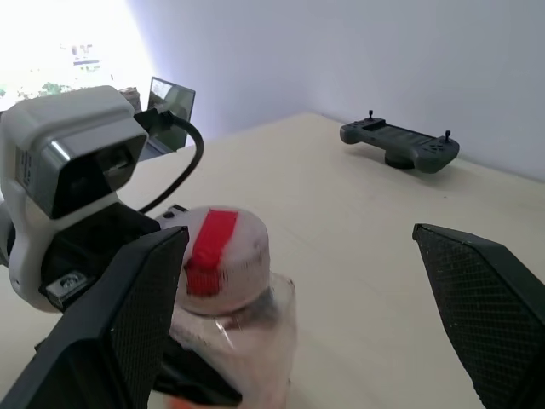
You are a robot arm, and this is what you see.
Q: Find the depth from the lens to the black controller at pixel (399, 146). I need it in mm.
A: Looks like 564 millimeters.
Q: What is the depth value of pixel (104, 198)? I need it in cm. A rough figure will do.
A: About 16 centimeters from the camera.
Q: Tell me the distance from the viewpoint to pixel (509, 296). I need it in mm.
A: Depth: 63 millimeters.
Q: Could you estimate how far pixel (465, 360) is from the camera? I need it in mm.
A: The depth is 77 millimeters.
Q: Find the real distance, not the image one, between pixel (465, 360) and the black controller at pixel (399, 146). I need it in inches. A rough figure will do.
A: Estimated: 21 inches.
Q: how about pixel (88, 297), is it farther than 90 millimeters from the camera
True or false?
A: False
